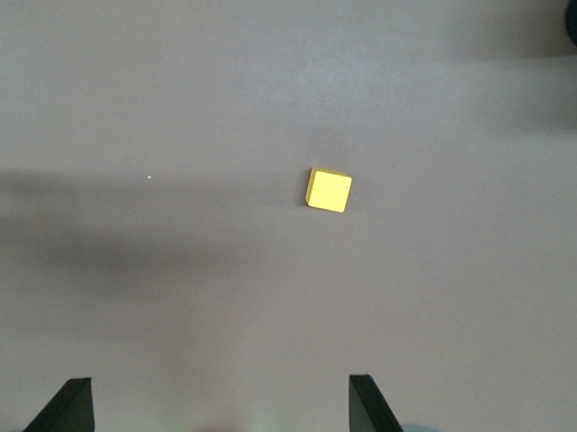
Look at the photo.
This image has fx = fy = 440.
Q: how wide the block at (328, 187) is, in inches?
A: 2.1 inches.
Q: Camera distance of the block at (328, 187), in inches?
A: 23.1 inches.
